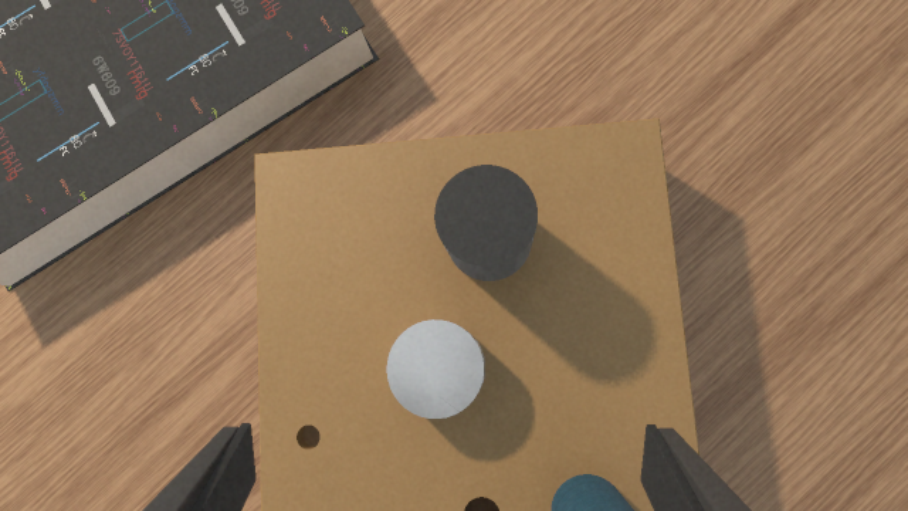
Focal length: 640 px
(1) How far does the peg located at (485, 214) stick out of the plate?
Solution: ~41 mm.
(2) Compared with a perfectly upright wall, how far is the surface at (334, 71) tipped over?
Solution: ~0°.
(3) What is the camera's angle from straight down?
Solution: ~10°.
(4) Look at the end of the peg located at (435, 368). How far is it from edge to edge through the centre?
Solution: ~32 mm.
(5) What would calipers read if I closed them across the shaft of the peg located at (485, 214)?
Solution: ~31 mm.
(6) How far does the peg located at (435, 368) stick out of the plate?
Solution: ~17 mm.
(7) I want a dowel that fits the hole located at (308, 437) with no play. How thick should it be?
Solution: ~8 mm.
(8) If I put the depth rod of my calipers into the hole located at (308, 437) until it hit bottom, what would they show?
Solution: ~7 mm.
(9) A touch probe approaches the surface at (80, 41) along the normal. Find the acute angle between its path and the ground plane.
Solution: ~90°.
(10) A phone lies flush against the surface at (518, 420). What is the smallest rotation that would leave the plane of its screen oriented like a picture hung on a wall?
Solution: ~90°.
